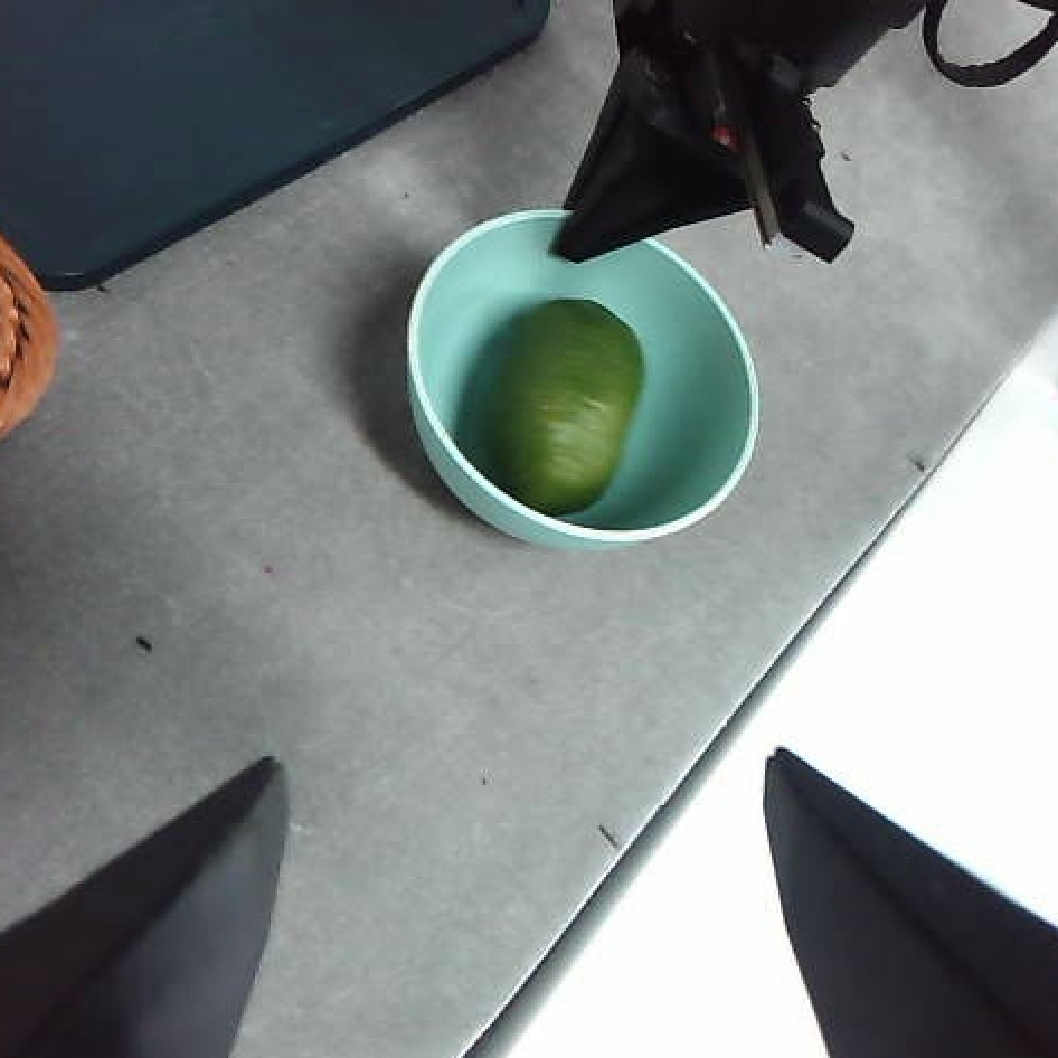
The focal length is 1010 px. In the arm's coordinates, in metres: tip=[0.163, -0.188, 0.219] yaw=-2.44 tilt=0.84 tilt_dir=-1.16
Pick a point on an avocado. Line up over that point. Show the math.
Avocado: at (569, 379)
Where the gripper would land: (327, 921)
Gap right in the image ≈ 0.060 m
Gap up in the image ≈ 0.168 m
Image right, in the arm's axes = (cos(yaw), sin(yaw)) = (cos(-2.44), sin(-2.44)) = (-0.764, -0.645)
Image up, in the arm's axes = (-sin(yaw), cos(yaw)) = (0.645, -0.764)
Move = gap right × image right + gap up × image up = 0.060 × (-0.764, -0.645) + 0.168 × (0.645, -0.764) = (0.063, -0.167) m
Goal = tip + move = (0.163, -0.188) + (0.063, -0.167) = (0.226, -0.355) m
Length of the move = √(0.063² + (-0.167)²) = 0.178 m
Lined up already (within 0.02 m)? 0.178 ≥ 0.02, so no
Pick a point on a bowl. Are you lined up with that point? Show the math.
Bowl: at (698, 408)
Where the gripper would land: (327, 921)
Gap right in the image ≈ 0.115 m
Gap up in the image ≈ 0.174 m
Image right, in the arm's axes = (cos(yaw), sin(yaw)) = (cos(-2.44), sin(-2.44)) = (-0.764, -0.645)
Image up, in the arm's axes = (-sin(yaw), cos(yaw)) = (0.645, -0.764)
Move = gap right × image right + gap up × image up = 0.115 × (-0.764, -0.645) + 0.174 × (0.645, -0.764) = (0.024, -0.207) m
Goal = tip + move = (0.163, -0.188) + (0.024, -0.207) = (0.187, -0.395) m
Length of the move = √(0.024² + (-0.207)²) = 0.208 m
Lined up (within 0.02 m)? 0.208 ≥ 0.02, so no
